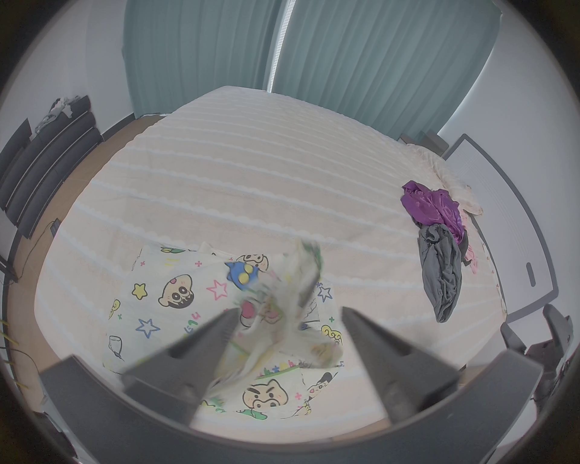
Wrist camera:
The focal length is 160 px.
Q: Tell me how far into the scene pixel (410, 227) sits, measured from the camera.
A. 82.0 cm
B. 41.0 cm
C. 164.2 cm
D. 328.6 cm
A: B
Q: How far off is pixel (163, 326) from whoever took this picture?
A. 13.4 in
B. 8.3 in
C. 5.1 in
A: C
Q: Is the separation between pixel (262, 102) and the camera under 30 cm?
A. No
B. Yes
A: A
